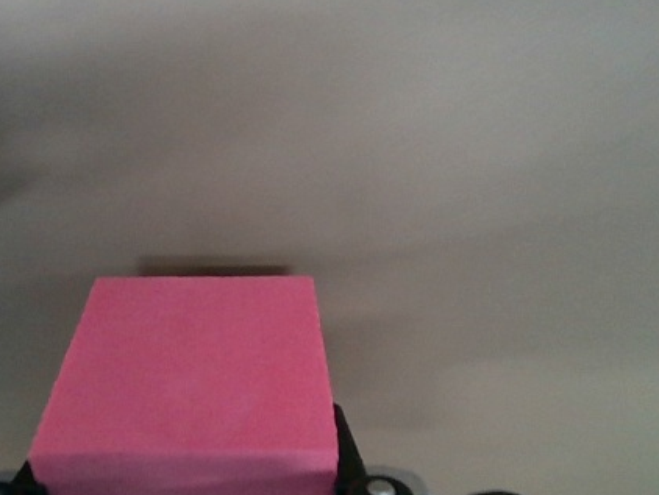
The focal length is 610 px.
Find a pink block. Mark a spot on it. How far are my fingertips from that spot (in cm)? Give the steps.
Where the fingertips would meet: at (202, 428), depth: about 16.4 cm
Pink block: at (185, 447), depth: about 11.1 cm
Ahead = object depth - fingertip depth = 11.1 - 16.4 = -5.3 cm
Right of the fingertips: about 0.0 cm
Down from the fingertips: about -1.6 cm
Total distance = sqrt(ahead^2 + right^2 + down^2) = sqrt((-5.3)^2 + 0.0^2 + (-1.6)^2) = 5.5 cm
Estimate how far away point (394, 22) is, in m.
0.143
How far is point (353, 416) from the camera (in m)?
0.199
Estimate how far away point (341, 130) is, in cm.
15.5
